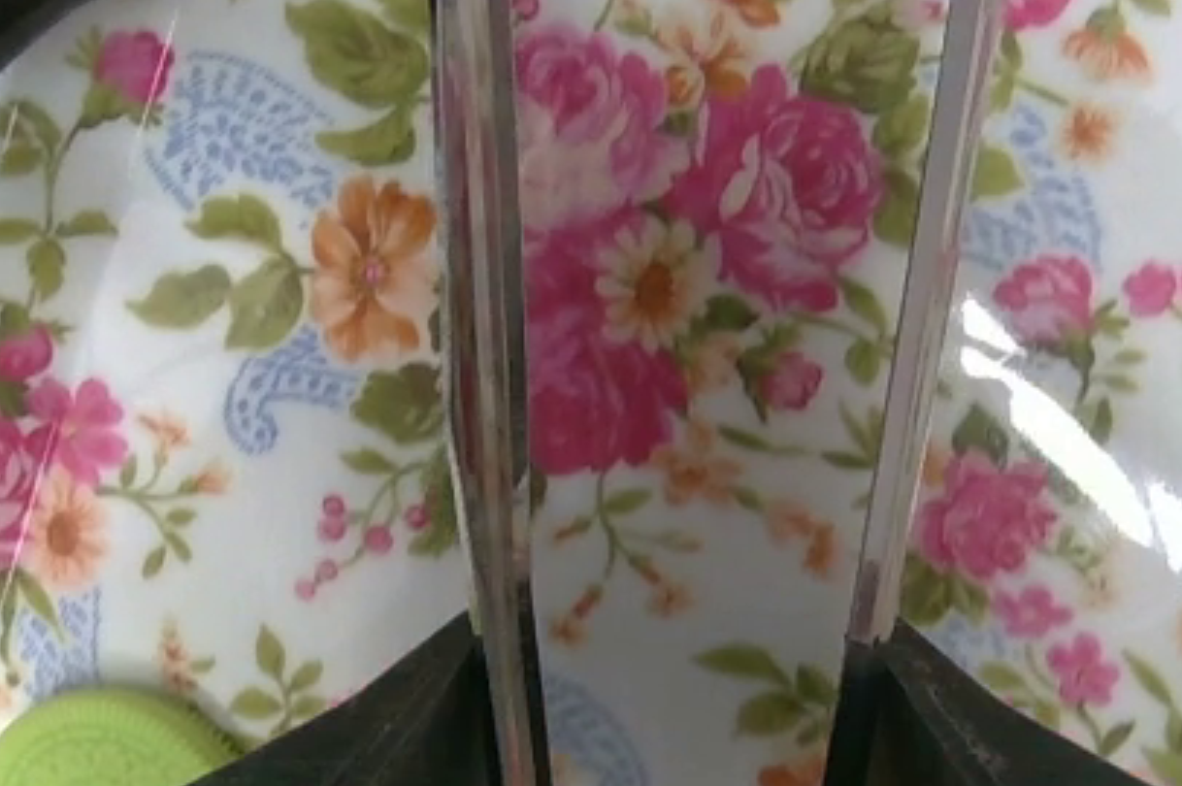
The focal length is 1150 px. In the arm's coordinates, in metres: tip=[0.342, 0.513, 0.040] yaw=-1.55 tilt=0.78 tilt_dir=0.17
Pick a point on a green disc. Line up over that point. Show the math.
Green disc: pixel (88, 752)
Where the gripper would land: (691, 614)
Offset right in the image ≈ -0.091 m
Offset up in the image ≈ -0.023 m
Image right, in the arm's axes = (cos(yaw), sin(yaw)) = (cos(-1.55), sin(-1.55)) = (0.021, -1.000)
Image up, in the arm's axes = (-sin(yaw), cos(yaw)) = (1.000, 0.021)
Move = offset right × image right + offset up × image up = -0.091 × (0.021, -1.000) + (-0.023) × (1.000, 0.021) = (-0.025, 0.091) m
New position = tip + move = (0.342, 0.513) + (-0.025, 0.091) = (0.317, 0.604) m
Distance to move = √((-0.025)² + 0.091²) = 0.094 m
Lined up before moving (within 0.02 m)? 0.094 ≥ 0.02, so no
